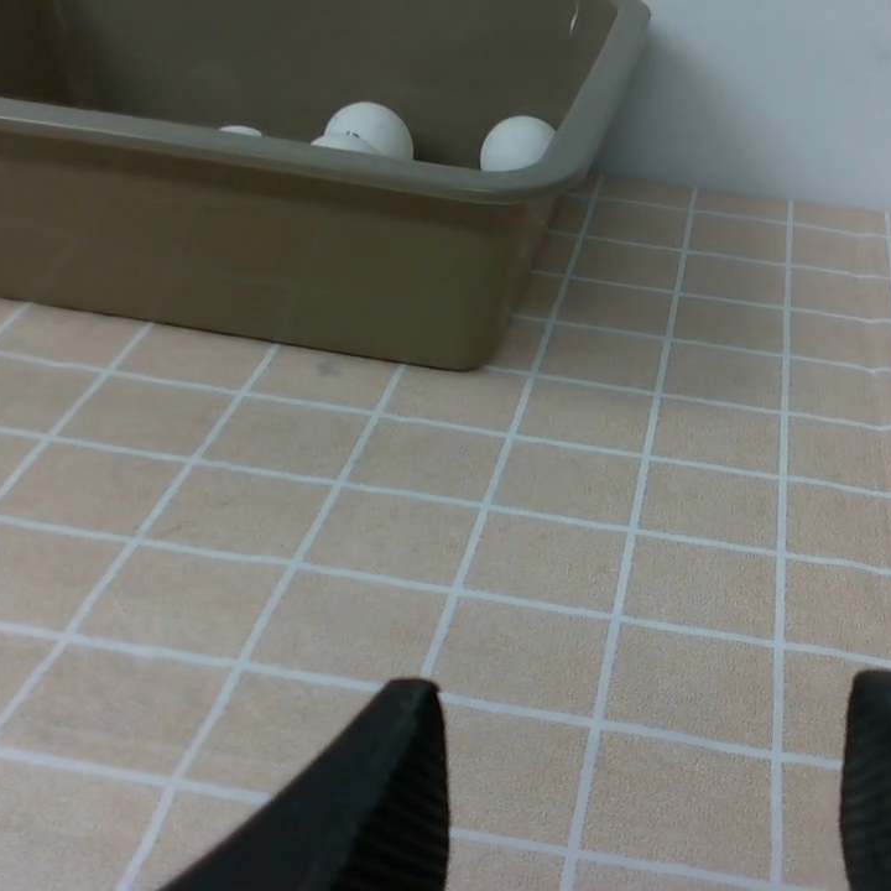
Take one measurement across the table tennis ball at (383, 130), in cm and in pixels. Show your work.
Actual size ≈ 3.6 cm
Endpoints: (335, 114), (413, 140)
Size in the image = √((413 - 335)² + (140 - 114)²) = 82 px
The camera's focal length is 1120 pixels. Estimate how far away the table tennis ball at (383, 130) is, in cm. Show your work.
Depth = focal length × actual size / size in the image = 1120 × 3.6 / 82 = 49.2 cm
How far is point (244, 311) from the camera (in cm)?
40.5
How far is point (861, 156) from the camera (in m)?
0.553
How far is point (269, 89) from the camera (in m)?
0.541
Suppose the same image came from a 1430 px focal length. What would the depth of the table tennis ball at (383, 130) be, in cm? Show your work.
Depth = focal length × actual size / size in the image = 1430 × 3.6 / 82 = 62.8 cm
